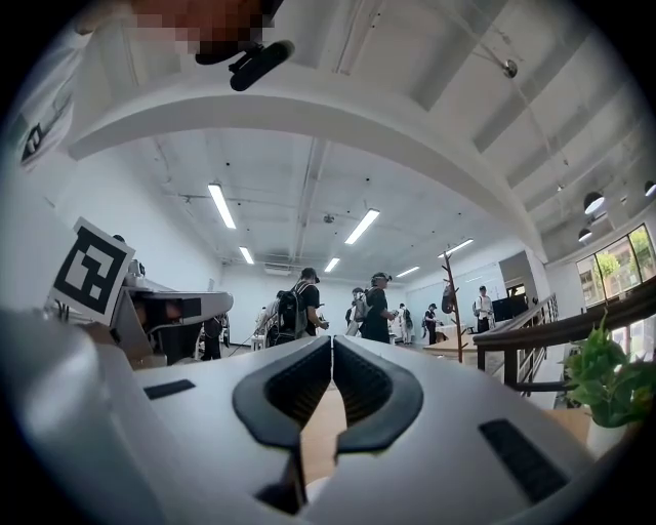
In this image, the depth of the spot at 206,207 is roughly 304 centimetres.
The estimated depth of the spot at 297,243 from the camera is 486 centimetres.
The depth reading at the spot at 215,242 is 452 centimetres.
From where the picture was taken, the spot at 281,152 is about 210 centimetres away.
